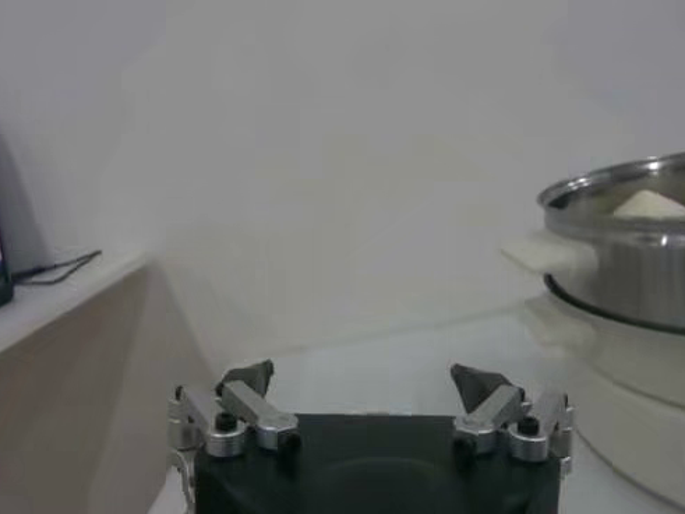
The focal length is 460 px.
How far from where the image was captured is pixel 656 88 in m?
0.606

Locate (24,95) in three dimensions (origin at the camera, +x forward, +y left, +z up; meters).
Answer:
(0.647, 0.449, 0.227)

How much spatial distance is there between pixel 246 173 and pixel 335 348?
29.1 centimetres

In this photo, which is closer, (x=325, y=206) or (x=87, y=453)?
(x=325, y=206)

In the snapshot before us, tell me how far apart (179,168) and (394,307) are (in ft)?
1.235

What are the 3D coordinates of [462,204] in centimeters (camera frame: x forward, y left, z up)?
(65.6, -17.2, 7.5)

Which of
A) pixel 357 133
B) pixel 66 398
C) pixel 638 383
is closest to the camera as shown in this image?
pixel 638 383

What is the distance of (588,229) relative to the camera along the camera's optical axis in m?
0.320

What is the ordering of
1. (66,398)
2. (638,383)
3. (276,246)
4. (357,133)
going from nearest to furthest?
1. (638,383)
2. (357,133)
3. (276,246)
4. (66,398)

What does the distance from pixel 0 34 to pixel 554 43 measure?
0.748 meters

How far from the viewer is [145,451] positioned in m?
0.784

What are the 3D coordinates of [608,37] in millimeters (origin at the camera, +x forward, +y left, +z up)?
(592, -349, 287)

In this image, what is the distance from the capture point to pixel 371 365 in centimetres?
63.1

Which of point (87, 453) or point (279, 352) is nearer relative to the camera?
point (279, 352)

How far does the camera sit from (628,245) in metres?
0.295

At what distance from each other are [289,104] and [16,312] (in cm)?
41.1

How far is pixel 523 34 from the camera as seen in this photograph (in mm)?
596

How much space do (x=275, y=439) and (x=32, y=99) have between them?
0.709 meters

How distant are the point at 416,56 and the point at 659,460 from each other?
517 mm

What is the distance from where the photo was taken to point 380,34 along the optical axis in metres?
0.604

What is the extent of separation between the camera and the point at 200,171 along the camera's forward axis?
0.661 m

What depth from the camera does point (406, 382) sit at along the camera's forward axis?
22.45 inches

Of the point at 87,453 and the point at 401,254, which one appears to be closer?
the point at 401,254
